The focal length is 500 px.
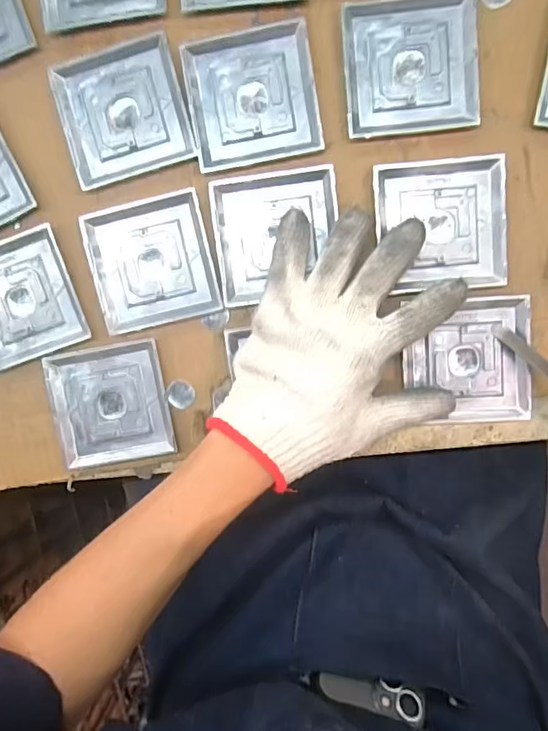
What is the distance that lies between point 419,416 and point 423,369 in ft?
0.129

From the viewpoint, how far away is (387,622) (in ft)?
1.205

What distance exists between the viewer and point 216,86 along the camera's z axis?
1.172 feet

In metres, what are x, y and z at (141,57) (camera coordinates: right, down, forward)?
(-0.096, -0.223, 0.361)

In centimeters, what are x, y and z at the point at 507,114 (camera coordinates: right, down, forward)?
(16.3, -17.5, 34.8)

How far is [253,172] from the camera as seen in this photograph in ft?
1.193

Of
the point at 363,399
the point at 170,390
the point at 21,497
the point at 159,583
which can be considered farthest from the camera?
the point at 21,497

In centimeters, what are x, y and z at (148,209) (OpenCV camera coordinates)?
(-9.4, -11.7, 37.3)

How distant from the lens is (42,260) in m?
0.379

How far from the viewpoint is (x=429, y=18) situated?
1.129ft

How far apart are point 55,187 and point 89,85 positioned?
7.7 centimetres

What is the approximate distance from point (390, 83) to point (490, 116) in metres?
0.074

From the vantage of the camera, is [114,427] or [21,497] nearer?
[114,427]

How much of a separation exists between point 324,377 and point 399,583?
19.4cm

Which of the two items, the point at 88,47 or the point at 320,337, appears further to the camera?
the point at 88,47

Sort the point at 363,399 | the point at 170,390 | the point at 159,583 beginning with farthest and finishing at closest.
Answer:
the point at 170,390 > the point at 363,399 > the point at 159,583

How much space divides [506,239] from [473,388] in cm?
10.9

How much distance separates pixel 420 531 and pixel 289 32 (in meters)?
0.386

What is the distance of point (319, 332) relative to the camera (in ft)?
1.058

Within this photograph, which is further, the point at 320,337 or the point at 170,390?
the point at 170,390

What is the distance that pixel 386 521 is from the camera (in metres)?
0.430

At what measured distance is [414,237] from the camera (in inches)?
13.43

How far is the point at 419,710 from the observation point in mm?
326
